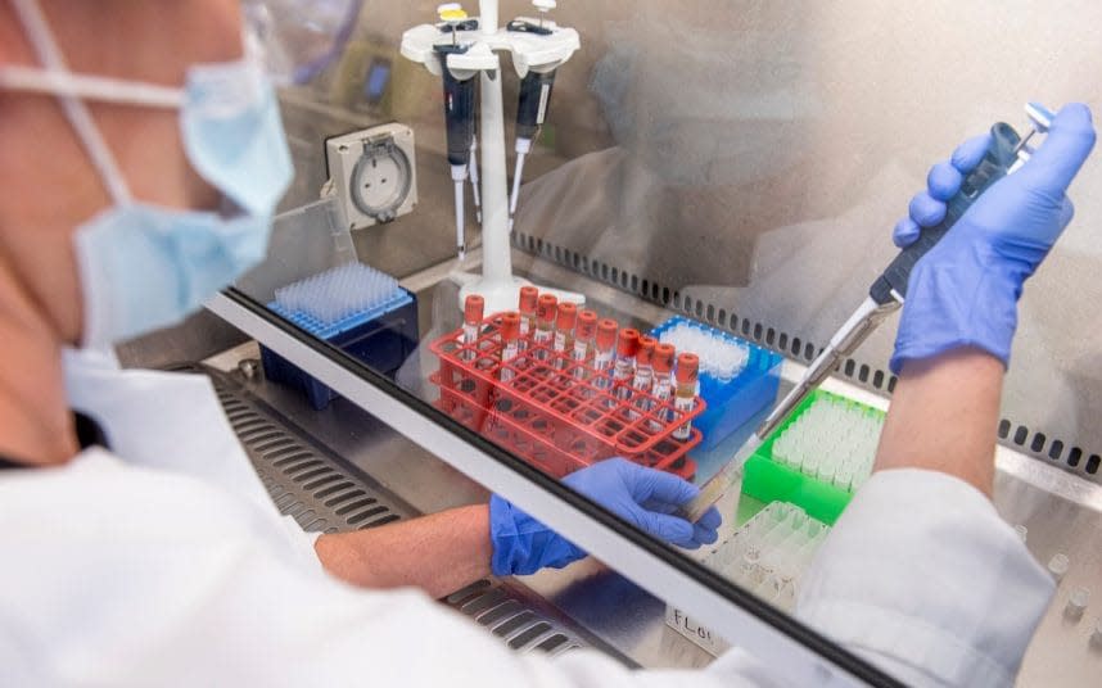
The length of the pipette located at (881,295) is about 32.6 centimeters.
The breadth of the green pipette tip box located at (791,479) is about 7.3 centimeters.
Along the camera's viewing axis, the blue pipette tip box located at (352,338) is 84.3 centimeters out.
The range from the camera to the blue face mask located at (190,243) is 54.2 centimeters.
The z-distance from the camera to the blue nitrile glove located at (987,244) is 71.5 centimeters.
